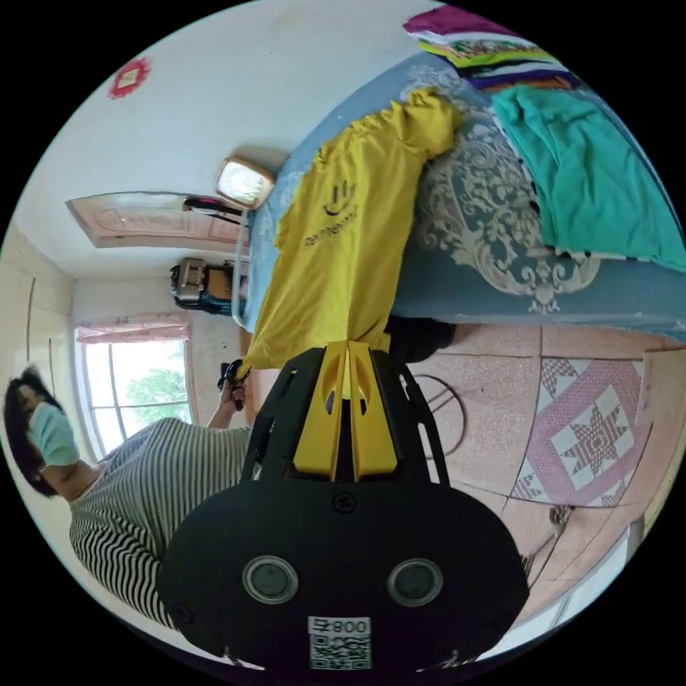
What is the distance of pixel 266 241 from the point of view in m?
1.10

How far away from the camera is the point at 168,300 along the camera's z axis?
2.53 m

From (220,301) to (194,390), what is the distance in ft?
5.58

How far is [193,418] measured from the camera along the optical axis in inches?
113.80

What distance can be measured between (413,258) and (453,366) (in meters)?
0.72

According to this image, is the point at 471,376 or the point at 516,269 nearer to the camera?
the point at 516,269

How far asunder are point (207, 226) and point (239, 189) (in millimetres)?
1004

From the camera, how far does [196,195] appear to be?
1.07 metres

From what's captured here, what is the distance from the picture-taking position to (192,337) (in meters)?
2.90

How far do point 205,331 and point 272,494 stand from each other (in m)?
3.90

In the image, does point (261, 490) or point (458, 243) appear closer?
point (261, 490)

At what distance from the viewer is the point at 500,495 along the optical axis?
693mm

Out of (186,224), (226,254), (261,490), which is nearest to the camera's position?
(261,490)

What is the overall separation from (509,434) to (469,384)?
32.3cm

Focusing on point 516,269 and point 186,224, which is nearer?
point 516,269

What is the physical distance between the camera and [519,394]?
2.227 ft

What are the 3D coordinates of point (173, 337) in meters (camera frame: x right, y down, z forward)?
(-2.959, -0.179, 2.657)

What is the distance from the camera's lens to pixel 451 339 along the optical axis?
0.90m

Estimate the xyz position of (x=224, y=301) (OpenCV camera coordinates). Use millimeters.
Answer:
(-1877, -705, 2685)

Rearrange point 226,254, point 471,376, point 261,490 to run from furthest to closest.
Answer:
point 226,254 > point 471,376 > point 261,490

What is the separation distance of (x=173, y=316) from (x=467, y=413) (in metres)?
4.06

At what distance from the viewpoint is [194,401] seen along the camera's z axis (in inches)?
114.95

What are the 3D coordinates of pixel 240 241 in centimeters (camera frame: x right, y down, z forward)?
(-82.5, -82.3, 130.2)
